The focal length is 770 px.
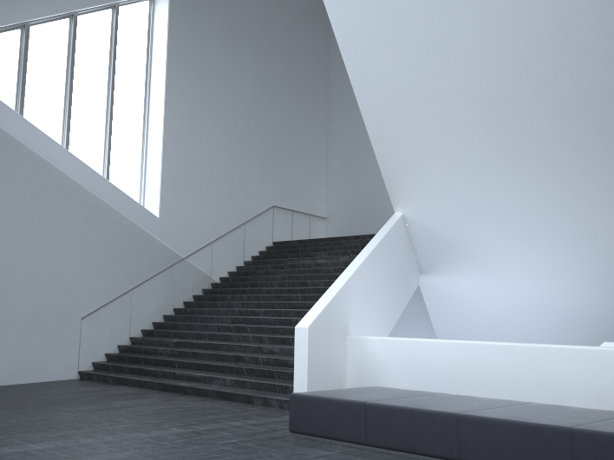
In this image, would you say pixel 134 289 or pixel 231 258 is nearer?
pixel 134 289

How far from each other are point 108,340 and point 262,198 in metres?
7.25

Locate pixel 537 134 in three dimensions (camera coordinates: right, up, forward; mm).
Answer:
(3777, 1564, 12481)

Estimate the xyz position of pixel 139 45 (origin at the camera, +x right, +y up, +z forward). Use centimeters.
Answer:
(-425, 468, 1939)

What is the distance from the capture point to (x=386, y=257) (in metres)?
16.0

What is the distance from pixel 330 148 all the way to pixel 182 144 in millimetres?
7870

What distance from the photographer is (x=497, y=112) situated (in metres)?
12.7

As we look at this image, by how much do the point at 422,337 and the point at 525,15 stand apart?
543 inches

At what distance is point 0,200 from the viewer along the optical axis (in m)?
15.0

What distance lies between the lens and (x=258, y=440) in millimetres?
9072

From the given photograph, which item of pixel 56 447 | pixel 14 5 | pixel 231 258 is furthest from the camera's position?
pixel 231 258

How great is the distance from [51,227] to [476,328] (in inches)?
408

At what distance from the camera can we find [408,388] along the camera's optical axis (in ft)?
40.8

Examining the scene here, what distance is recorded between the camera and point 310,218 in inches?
1003

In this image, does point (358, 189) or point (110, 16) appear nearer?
point (110, 16)

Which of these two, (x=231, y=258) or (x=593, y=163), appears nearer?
(x=593, y=163)

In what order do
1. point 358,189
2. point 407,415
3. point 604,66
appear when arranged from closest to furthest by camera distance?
point 407,415 < point 604,66 < point 358,189

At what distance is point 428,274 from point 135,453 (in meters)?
11.6

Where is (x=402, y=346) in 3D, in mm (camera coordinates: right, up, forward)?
(1564, -1891, 12591)

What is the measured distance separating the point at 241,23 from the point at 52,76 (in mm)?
7046

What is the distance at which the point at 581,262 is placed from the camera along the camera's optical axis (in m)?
14.4

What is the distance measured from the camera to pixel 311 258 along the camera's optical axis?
2003 cm

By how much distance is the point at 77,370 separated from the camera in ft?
54.3
